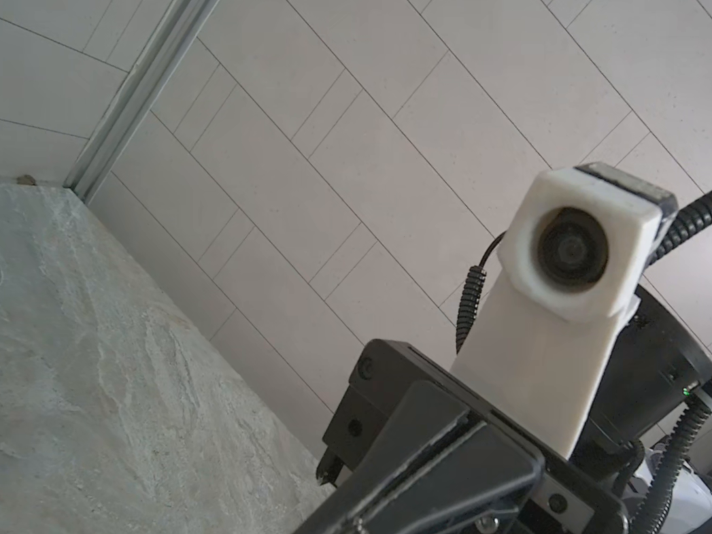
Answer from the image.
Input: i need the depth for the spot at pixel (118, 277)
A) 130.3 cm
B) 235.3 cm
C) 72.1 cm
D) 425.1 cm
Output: C
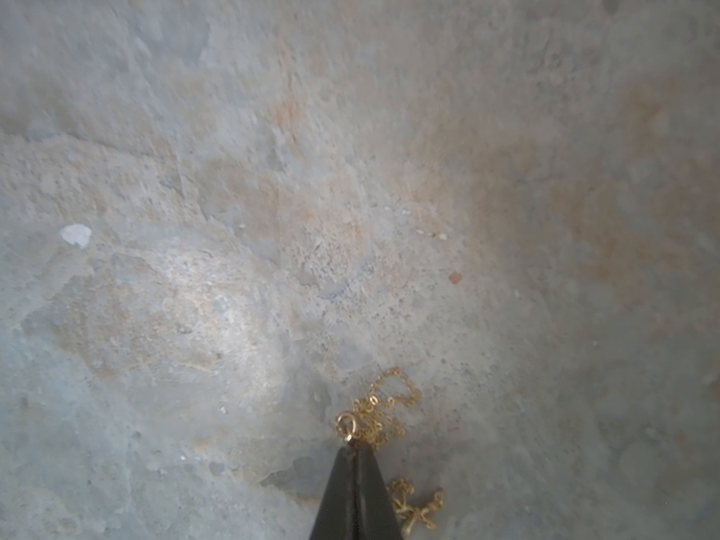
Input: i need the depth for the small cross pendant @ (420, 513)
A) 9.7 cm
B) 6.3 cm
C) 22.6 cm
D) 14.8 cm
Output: A
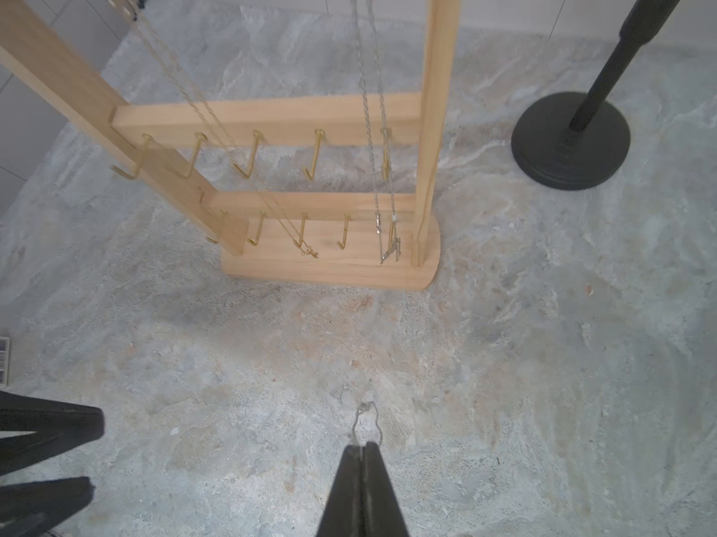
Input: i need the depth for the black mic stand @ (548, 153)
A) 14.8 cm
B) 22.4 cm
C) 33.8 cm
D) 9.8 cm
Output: C
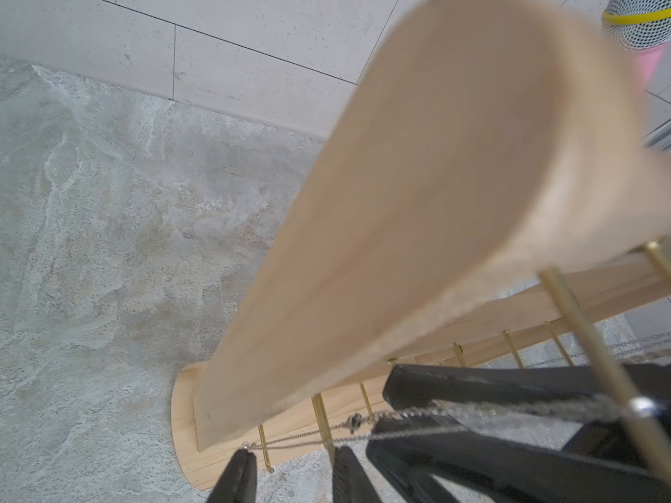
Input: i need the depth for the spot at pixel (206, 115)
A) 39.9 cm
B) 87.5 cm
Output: A
